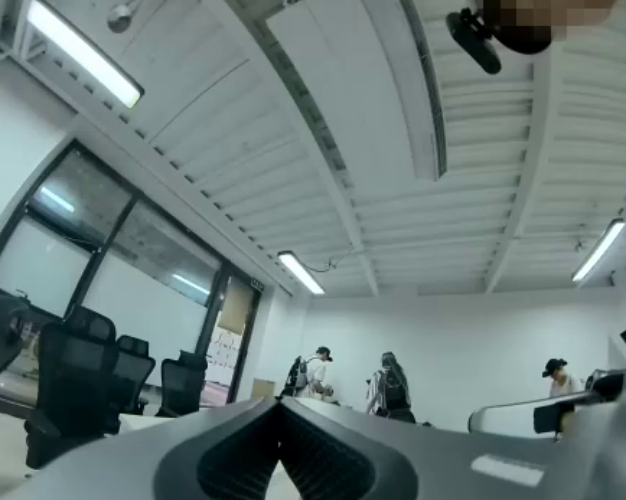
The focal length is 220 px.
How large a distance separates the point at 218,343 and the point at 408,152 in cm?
310.8

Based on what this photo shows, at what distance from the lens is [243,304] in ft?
10.872

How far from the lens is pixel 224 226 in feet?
8.959

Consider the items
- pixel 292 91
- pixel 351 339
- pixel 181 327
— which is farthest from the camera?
pixel 351 339

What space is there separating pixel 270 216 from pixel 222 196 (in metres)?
0.633

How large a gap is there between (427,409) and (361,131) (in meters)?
3.367

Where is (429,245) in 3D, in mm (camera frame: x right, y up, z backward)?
(1471, 87, -2695)

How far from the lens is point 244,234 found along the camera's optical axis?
3.060 metres

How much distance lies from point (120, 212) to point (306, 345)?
135.35 inches

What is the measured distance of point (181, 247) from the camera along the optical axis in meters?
2.507

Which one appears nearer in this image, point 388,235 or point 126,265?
point 126,265

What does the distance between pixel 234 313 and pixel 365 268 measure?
2080mm

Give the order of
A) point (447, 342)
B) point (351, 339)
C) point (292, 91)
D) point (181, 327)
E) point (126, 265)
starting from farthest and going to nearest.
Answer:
1. point (351, 339)
2. point (447, 342)
3. point (181, 327)
4. point (126, 265)
5. point (292, 91)

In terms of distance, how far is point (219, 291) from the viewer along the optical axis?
2.918 metres

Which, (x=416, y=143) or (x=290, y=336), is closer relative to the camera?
(x=416, y=143)

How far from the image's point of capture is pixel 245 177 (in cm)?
223.0

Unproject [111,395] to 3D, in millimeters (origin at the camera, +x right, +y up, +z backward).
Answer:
(-1669, -1174, -1078)

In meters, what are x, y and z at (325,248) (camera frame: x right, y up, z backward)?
(0.174, 0.022, -3.121)

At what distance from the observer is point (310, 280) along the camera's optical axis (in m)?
3.008

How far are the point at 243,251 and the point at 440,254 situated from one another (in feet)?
8.862

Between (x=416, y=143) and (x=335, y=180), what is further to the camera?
(x=335, y=180)

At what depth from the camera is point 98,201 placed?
1.626 meters

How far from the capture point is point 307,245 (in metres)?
3.128
